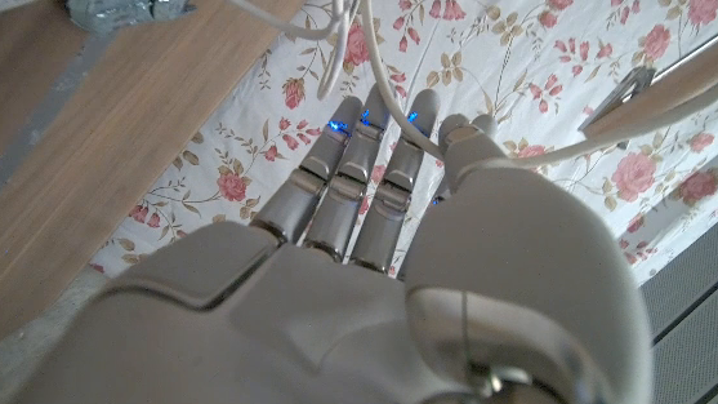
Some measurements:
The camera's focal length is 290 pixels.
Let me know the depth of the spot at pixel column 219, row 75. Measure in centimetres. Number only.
37.8
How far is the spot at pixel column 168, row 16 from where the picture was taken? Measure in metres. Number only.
0.201
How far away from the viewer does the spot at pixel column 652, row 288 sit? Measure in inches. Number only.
44.3
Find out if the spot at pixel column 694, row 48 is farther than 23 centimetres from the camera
yes
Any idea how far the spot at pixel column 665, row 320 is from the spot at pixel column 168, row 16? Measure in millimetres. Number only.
1678
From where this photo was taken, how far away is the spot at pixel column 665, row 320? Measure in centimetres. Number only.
104.8
